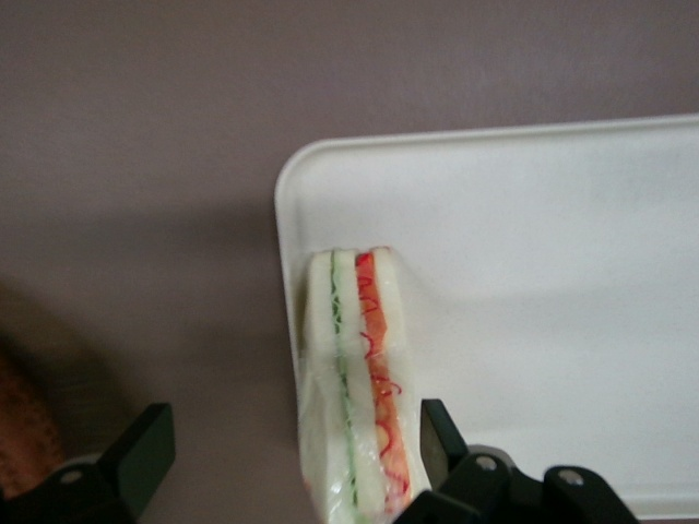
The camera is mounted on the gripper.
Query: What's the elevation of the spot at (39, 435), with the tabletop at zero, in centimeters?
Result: It's 4.1 cm up.
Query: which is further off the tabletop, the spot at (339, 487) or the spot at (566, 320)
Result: It's the spot at (339, 487).
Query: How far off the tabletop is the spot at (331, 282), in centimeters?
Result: Its height is 2.0 cm.
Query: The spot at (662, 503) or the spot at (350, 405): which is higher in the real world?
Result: The spot at (350, 405) is higher.
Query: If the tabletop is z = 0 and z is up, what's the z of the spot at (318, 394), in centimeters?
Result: It's 6.1 cm up.
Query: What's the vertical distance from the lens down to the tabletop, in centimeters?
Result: It's 26.0 cm up.
